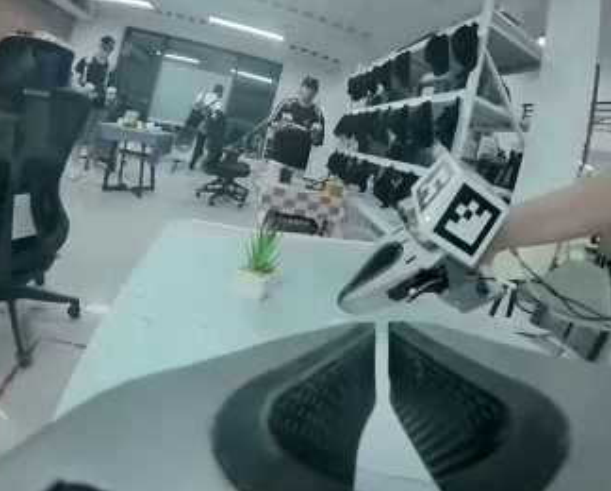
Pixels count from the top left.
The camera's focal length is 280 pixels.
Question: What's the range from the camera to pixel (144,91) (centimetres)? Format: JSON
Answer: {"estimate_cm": 478.8}

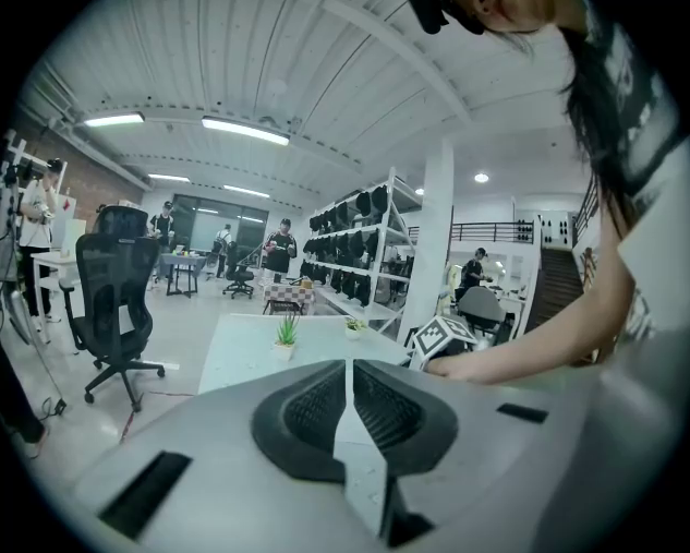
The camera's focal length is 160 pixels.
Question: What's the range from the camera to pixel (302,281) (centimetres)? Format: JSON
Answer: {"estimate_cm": 221.8}

